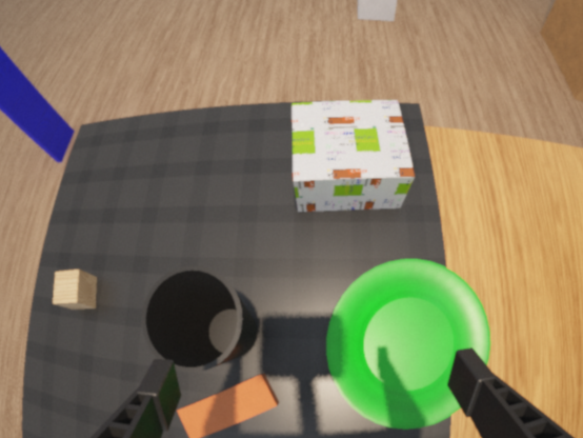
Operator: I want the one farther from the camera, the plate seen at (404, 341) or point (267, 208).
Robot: point (267, 208)
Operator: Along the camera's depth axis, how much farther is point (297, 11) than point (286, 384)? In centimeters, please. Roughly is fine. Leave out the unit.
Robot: 130
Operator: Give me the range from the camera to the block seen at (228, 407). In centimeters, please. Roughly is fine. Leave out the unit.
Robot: 25
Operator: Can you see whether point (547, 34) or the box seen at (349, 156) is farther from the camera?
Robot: point (547, 34)
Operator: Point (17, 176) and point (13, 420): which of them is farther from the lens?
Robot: point (17, 176)
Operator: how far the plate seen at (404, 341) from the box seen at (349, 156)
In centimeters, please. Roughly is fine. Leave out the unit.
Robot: 16
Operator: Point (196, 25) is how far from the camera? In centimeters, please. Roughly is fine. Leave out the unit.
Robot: 160
